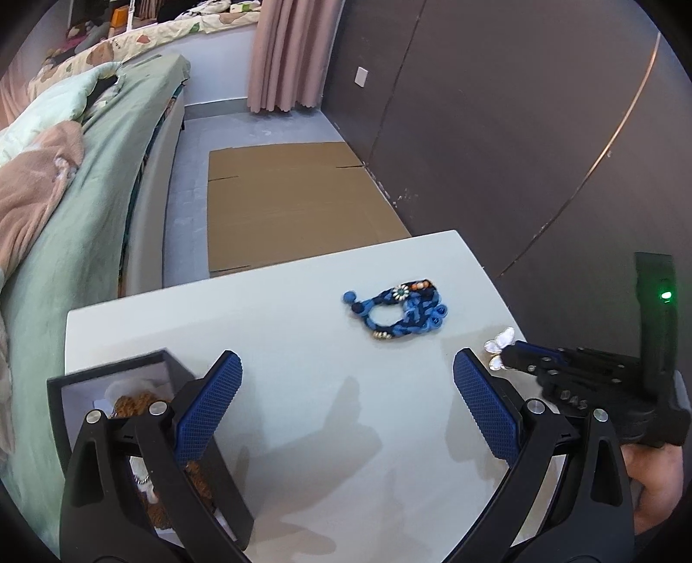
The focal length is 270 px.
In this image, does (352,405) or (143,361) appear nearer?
(143,361)

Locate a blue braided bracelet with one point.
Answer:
(399, 312)

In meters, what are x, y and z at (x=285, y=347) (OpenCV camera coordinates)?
(-0.045, 0.052, 0.191)

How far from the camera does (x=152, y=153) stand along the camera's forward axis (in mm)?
547

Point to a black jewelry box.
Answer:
(225, 482)

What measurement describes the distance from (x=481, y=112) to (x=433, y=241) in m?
0.536

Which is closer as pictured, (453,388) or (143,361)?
(143,361)

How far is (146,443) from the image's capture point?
0.046m

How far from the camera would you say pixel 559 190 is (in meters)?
0.415

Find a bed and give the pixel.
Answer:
(68, 197)

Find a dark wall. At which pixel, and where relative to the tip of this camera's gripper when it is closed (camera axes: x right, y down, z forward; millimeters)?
(519,130), offset (412, -384, 329)

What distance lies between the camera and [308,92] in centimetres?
124.1

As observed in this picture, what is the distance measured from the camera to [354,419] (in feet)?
0.565

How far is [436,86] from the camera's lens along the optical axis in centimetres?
63.8

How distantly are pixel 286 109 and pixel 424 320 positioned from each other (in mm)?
1485

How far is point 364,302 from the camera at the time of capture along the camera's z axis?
22.0 centimetres

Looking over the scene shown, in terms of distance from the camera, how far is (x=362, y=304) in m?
0.211

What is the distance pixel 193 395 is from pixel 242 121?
1.549 meters

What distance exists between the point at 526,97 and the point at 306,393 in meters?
0.712

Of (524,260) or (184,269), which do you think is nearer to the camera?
(524,260)

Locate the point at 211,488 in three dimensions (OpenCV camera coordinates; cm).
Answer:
(-6.4, 10.0, 8.5)
